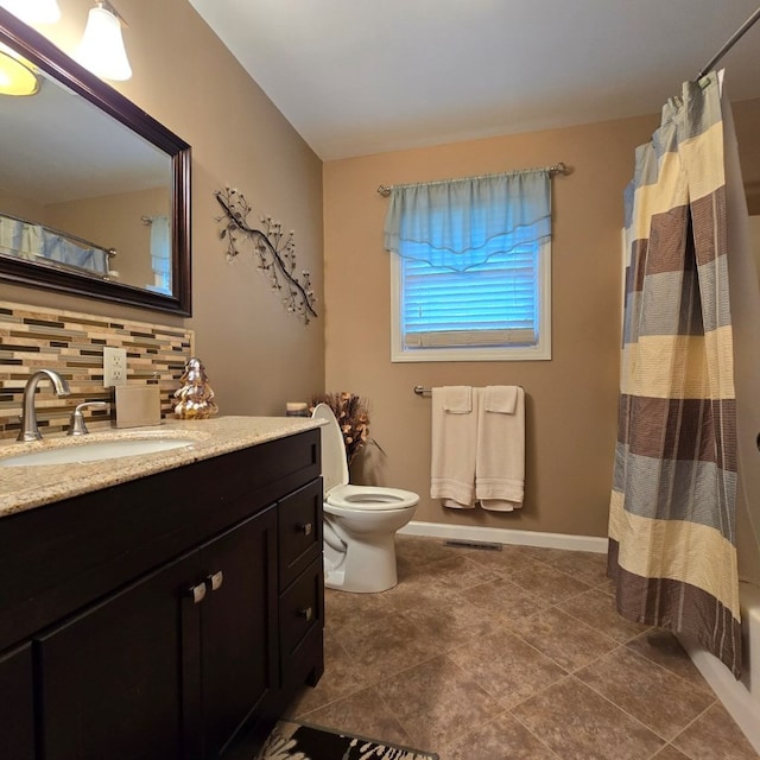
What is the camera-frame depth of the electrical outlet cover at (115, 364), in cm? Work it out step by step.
Edge pixels: (115, 347), (115, 386)
True size across the view ≈ 11.3 cm
Apparent size = 386 - 347 = 39 px
Focal length ≈ 430 px
Depth = focal length · true size / apparent size = 430 · 11.3 / 39 = 124.6 cm
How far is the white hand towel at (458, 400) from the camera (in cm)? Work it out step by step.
Edge pixels: (439, 390), (472, 390)
True size across the view ≈ 19.2 cm
Apparent size = 472 - 439 = 33 px
Depth = focal length · true size / apparent size = 430 · 19.2 / 33 = 250.2 cm
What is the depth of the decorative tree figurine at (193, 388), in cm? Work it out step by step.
Edge pixels: (194, 357), (194, 419)
True size across the view ≈ 20.9 cm
Apparent size = 419 - 357 = 62 px
Depth = focal length · true size / apparent size = 430 · 20.9 / 62 = 145.0 cm
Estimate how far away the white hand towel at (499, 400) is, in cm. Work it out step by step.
Edge pixels: (483, 400), (517, 400)
True size across the view ≈ 18.9 cm
Apparent size = 517 - 483 = 34 px
Depth = focal length · true size / apparent size = 430 · 18.9 / 34 = 239.0 cm
